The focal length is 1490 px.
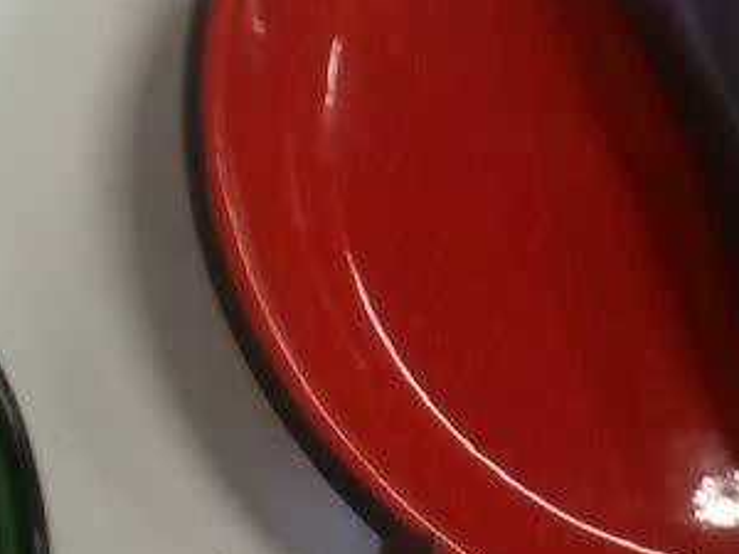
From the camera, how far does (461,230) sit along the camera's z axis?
321 millimetres

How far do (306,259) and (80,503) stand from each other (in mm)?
65

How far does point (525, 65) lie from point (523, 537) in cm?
11.1

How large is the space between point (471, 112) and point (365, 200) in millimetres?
33

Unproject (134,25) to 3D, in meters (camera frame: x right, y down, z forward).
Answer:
(-0.051, -0.055, 0.335)

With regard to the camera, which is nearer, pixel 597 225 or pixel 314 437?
pixel 314 437

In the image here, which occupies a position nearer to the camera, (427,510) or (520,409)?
(427,510)

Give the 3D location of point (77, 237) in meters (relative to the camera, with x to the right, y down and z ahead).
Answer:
(-0.060, -0.008, 0.316)

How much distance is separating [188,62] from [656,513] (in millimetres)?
131

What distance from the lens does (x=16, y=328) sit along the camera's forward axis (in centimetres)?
30.7

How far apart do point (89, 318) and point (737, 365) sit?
0.136 meters

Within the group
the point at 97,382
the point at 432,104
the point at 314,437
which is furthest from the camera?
the point at 432,104

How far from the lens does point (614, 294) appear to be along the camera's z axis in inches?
12.58

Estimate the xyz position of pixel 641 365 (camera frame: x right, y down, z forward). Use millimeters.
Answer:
(58, 19, 314)

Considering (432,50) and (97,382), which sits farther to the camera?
(432,50)

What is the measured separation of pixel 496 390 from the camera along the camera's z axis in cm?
30.9

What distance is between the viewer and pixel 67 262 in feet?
1.028

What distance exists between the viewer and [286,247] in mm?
298

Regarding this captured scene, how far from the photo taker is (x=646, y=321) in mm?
318

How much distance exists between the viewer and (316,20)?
1.067ft

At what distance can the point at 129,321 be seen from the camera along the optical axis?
12.20 inches

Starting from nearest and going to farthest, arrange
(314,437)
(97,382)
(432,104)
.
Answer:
(314,437) → (97,382) → (432,104)
